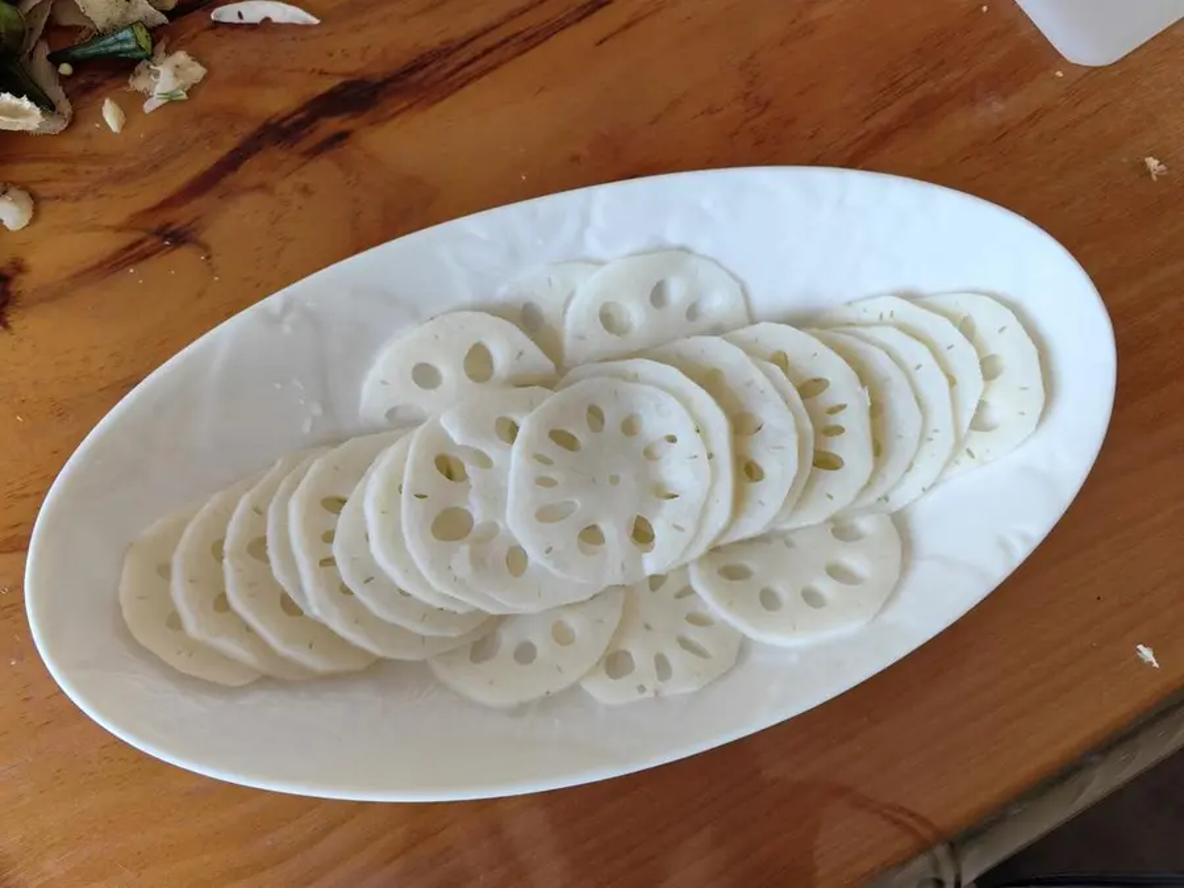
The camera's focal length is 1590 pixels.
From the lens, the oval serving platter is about 48.8 cm away.
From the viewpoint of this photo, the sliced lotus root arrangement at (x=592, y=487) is 49.0 cm away.
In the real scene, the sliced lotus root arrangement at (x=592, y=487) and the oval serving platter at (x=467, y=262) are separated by 7.9 cm, point to point.
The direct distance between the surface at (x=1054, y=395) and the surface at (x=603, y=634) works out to 16.0 cm.
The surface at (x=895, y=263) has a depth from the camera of 50.5 cm.
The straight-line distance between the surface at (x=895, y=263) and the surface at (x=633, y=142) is 9.3 cm.
